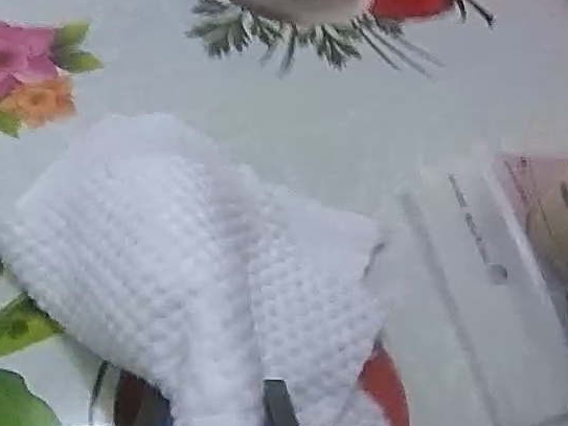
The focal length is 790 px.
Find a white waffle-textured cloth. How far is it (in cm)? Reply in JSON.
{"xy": [189, 249], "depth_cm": 15.6}
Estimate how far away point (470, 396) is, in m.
0.187
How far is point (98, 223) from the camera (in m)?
0.167
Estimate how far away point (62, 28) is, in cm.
26.1
